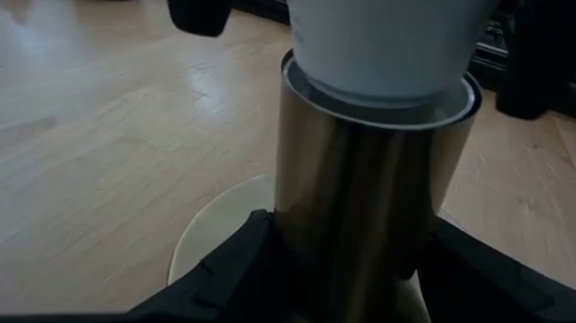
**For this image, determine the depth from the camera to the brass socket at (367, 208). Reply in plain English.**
Around 3.0 in.

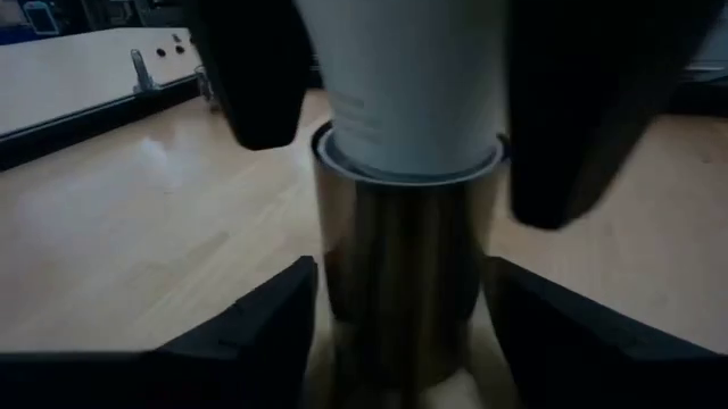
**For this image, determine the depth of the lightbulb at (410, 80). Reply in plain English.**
Around 2.6 in.

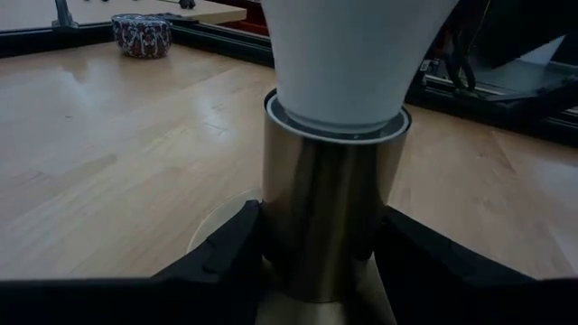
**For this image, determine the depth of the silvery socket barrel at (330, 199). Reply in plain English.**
Around 3.2 in.

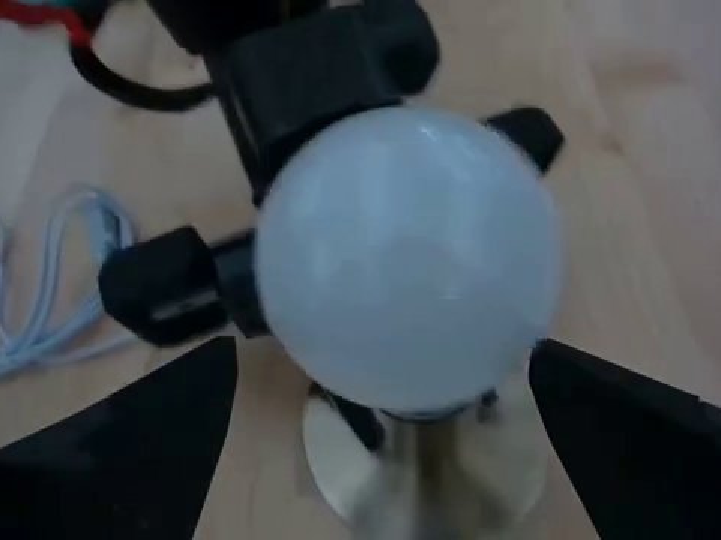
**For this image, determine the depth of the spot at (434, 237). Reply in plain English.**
Around 3.7 in.

